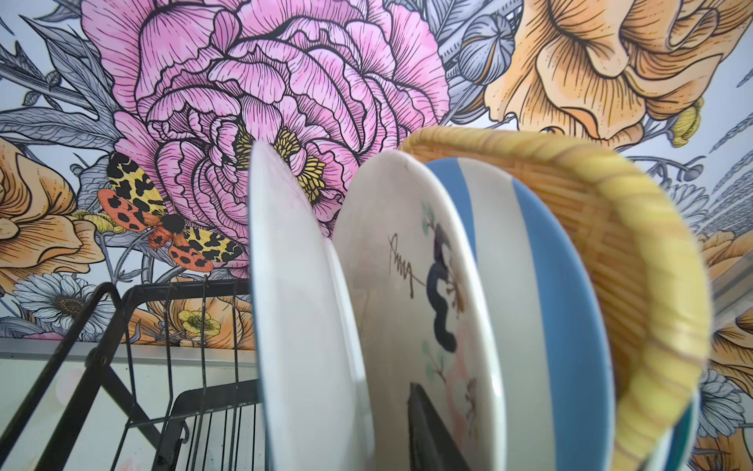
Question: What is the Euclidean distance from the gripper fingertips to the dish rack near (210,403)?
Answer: 334 millimetres.

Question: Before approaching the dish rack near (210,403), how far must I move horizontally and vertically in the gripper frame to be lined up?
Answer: 196 millimetres left and 222 millimetres down.

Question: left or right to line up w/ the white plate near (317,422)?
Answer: Left.

